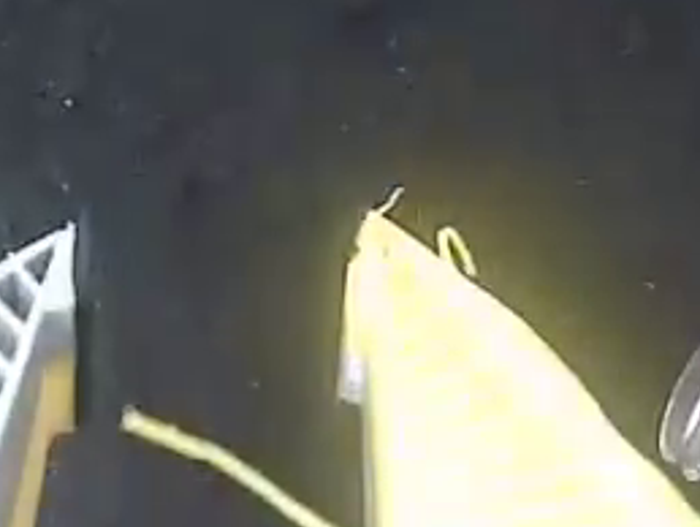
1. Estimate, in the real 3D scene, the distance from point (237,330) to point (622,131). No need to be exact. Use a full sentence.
The distance from point (237,330) to point (622,131) is 66 mm.
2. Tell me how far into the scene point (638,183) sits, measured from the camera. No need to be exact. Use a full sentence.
From the viewpoint of this photo, point (638,183) is 188 mm away.
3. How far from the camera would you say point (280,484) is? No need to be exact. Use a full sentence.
The estimated depth of point (280,484) from the camera is 168 mm.
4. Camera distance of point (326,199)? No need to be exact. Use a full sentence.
By my estimate, point (326,199) is 180 mm from the camera.
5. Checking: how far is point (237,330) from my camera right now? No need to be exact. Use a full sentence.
Point (237,330) is at a depth of 173 mm.
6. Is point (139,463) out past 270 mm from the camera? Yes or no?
No
